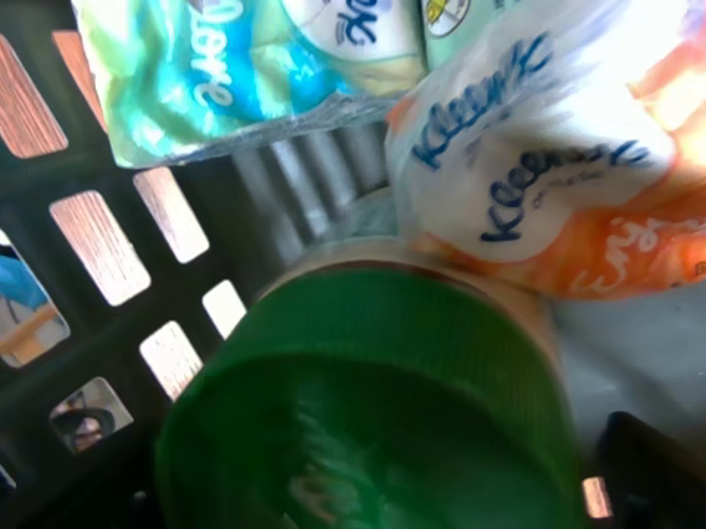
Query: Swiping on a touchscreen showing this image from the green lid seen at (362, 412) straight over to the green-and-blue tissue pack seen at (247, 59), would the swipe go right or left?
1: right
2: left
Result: 2
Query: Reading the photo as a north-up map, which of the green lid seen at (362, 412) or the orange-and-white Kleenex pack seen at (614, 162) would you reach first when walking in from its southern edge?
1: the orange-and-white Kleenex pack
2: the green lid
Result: 2
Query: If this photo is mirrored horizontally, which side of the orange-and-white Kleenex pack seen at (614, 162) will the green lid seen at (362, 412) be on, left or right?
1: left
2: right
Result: 2
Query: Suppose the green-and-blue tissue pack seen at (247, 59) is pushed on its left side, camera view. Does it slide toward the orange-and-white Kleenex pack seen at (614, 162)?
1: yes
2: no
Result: 1
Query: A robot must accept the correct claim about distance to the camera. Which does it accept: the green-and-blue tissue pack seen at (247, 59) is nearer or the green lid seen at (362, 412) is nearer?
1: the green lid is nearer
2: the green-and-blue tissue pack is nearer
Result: 1
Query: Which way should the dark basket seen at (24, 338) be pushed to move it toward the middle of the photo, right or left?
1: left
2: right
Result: 2
